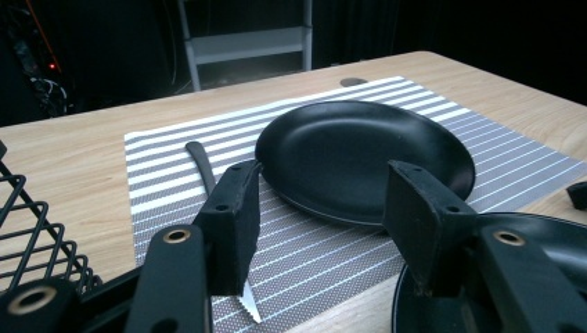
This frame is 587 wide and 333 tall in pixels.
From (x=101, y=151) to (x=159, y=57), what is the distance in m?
1.256

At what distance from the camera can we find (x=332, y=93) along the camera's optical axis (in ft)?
1.548

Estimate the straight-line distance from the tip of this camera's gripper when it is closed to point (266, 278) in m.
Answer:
0.133

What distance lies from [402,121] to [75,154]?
0.382 meters

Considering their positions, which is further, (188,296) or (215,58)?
(215,58)

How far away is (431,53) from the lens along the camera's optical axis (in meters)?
0.634

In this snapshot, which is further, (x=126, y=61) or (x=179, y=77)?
(x=179, y=77)

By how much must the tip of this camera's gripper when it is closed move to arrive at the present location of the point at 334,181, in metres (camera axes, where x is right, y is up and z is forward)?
(0.029, -0.007, 0.178)

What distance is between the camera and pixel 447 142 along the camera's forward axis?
319 millimetres

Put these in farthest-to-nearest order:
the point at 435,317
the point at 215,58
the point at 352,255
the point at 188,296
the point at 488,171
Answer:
the point at 215,58, the point at 488,171, the point at 352,255, the point at 435,317, the point at 188,296

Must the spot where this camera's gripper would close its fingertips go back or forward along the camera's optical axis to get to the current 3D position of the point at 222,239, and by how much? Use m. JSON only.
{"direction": "back", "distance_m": 0.039}

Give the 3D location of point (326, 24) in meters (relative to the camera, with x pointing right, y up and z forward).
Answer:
(0.236, 1.036, 2.171)

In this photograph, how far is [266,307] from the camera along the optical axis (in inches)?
7.92

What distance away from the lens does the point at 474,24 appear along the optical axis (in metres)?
1.331

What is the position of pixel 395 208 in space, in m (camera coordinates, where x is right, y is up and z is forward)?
(0.032, -0.013, 0.095)

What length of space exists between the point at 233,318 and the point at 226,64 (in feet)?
6.824

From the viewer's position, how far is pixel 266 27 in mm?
1951

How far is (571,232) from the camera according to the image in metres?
0.207

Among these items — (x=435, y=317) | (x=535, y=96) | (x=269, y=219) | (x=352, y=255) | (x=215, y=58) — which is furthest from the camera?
(x=215, y=58)

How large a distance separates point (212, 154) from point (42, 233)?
0.541ft

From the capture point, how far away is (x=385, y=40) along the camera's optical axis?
2.496 m

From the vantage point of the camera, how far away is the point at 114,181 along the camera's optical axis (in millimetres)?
303

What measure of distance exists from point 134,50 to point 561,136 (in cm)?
160.7

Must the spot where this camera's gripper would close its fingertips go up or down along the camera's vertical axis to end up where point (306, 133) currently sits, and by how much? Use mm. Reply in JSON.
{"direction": "up", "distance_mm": 46}

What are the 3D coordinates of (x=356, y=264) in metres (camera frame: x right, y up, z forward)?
(0.048, -0.074, 0.228)

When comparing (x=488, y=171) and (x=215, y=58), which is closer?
(x=488, y=171)

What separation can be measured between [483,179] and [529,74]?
118.8cm
